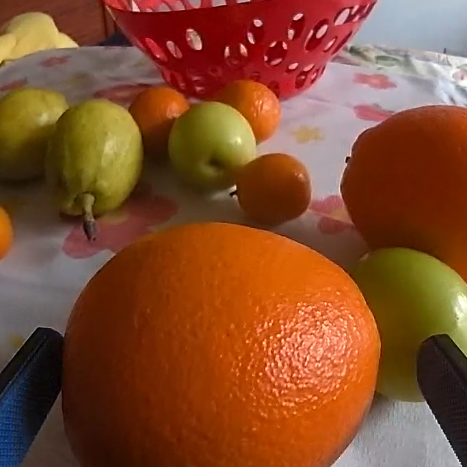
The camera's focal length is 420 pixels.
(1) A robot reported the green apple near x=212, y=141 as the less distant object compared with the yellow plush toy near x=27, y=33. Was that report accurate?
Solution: yes
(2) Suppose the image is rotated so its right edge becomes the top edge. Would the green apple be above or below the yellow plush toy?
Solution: above
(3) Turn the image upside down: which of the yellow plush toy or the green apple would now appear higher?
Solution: the green apple
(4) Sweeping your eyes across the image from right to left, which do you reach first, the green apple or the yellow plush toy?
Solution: the green apple
